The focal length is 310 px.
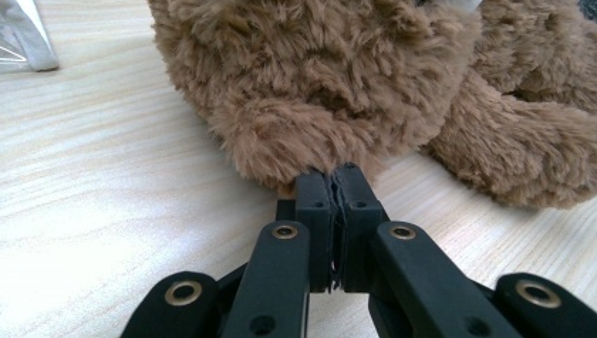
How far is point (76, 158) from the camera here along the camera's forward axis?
0.128 metres

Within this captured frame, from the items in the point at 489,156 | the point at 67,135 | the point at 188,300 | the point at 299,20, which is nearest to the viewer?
the point at 188,300

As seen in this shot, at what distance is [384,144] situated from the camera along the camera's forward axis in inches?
4.18

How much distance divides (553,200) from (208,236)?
16.2 centimetres

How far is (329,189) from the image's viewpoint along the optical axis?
92mm

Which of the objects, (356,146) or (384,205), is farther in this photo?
(384,205)

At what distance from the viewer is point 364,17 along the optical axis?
0.087 meters

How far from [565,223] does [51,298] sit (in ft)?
0.815

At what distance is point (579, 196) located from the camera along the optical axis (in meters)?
0.144

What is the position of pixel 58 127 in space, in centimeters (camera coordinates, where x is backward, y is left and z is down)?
(-13.6, 10.7, -1.9)

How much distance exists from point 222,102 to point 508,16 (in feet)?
0.520

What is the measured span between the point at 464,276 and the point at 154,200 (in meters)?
0.112

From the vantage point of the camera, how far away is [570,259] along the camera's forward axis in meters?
0.162

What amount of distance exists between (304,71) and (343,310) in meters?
0.086

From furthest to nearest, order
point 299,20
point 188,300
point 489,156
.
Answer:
1. point 489,156
2. point 299,20
3. point 188,300

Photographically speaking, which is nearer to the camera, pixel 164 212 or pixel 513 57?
pixel 164 212

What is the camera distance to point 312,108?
9.6 centimetres

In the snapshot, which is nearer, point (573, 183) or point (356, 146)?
point (356, 146)

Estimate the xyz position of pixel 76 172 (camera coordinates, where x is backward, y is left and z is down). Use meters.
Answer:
(-0.124, 0.090, 0.001)

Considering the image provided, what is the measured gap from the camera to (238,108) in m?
0.097

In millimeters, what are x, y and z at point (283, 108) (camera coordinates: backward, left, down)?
(-95, 5, -19)

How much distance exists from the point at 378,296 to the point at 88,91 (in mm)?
164

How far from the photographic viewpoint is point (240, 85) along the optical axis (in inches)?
3.77
